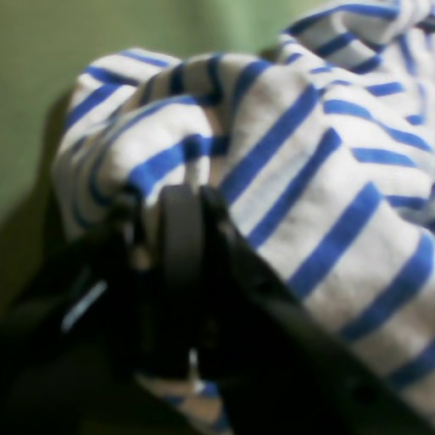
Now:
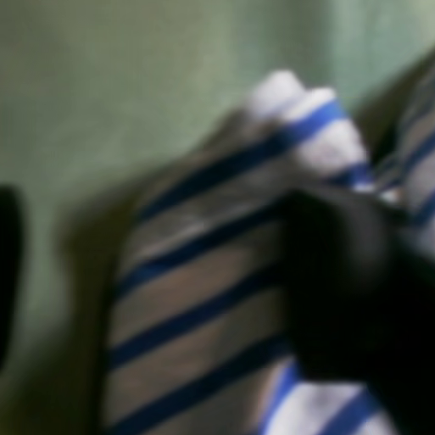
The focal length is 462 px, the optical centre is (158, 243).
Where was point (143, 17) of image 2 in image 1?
[89, 60]
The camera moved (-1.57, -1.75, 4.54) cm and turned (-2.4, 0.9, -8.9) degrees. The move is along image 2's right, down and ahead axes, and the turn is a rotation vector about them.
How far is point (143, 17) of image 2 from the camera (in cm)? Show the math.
Match in image 1: (89, 60)
Lens distortion: small
Without the rotation = (89, 60) rotated by (2.4, -0.9, 8.9) degrees = (112, 28)
Disparity in x = 112 - 143 = -31 px
Pixels from centre = 112 - 158 = -46 px
Depth = (focal length * move right - pixels from centre * move ahead) / disparity = (462 * (-1.57) - (-46) * 4.54) / (-31) = (-725.34 - (-208.84)) / (-31) = -516.5 / (-31) = 16.7 cm
